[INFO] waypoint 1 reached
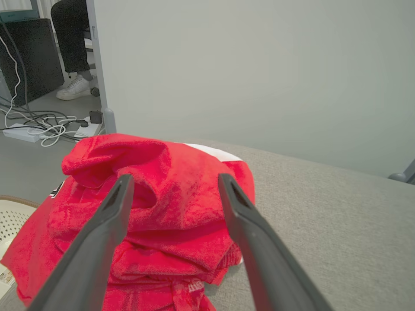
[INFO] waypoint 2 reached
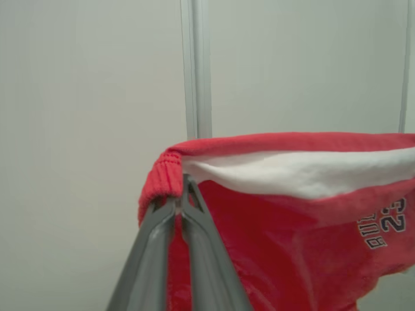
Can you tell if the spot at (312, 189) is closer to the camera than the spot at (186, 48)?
Yes.
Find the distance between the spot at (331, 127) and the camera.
728 mm.
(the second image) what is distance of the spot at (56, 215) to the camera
353 mm.
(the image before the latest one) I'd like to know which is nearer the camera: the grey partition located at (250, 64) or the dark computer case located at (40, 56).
The grey partition.
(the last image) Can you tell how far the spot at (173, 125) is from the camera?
471 mm.
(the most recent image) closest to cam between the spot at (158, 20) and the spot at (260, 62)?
The spot at (158, 20).
